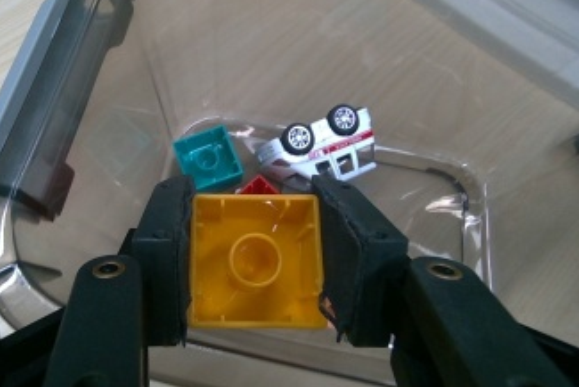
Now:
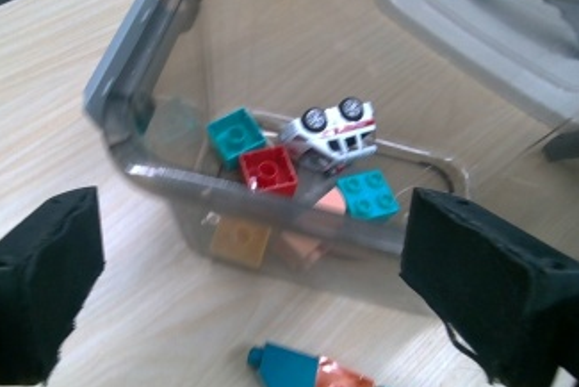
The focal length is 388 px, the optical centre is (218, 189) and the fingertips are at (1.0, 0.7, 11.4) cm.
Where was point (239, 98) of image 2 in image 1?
[206, 101]
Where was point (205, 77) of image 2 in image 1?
[155, 78]
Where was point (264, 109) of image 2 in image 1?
[238, 112]
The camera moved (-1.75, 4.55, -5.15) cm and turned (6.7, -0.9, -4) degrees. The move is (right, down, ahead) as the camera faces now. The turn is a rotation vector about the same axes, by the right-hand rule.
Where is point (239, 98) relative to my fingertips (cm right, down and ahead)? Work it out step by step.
In image 1: (206, 101)
Lens distortion: small
Corrected for the turn = (206, 101) rotated by (-6.7, 0.9, 4) degrees = (217, 147)
Disparity in y = 147 - 98 = 49 px
Pixels from centre = 147 - 189 = -42 px
Depth = (focal length * move down - pixels from centre * move ahead) / disparity = (388 * 4.55 - (-42) * (-5.15)) / 49 = (1765.4 - 216.3) / 49 = 1549.1 / 49 = 31.6 cm
Right of the camera = (x - centre x) * depth / focal length = (239 - 218) * 31.6 / 388 = 1.7 cm
Down from the camera = (y - centre y) * depth / focal length = (98 - 189) * 31.6 / 388 = -7.4 cm
From the fingertips = (right, down, depth) - fingertips = (1.7, -7.4, 31.6) - (1.0, 0.7, 11.4) = (0.7, -8.1, 20.2) cm
Between the fingers? no
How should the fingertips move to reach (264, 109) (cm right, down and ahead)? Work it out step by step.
In image 1: (238, 112)
Lens distortion: small
Corrected for the turn = (238, 112) rotated by (-6.7, 0.9, 4) degrees = (247, 160)
Disparity in y = 160 - 109 = 51 px
Pixels from centre = 160 - 189 = -29 px
Depth = (focal length * move down - pixels from centre * move ahead) / disparity = (388 * 4.55 - (-29) * (-5.15)) / 51 = (1765.4 - 149.35) / 51 = 1616.05 / 51 = 31.7 cm
Right of the camera = (x - centre x) * depth / focal length = (264 - 218) * 31.7 / 388 = 3.8 cm
Down from the camera = (y - centre y) * depth / focal length = (109 - 189) * 31.7 / 388 = -6.5 cm
From the fingertips = (right, down, depth) - fingertips = (3.8, -6.5, 31.7) - (1.0, 0.7, 11.4) = (2.8, -7.2, 20.3) cm
Between the fingers? no
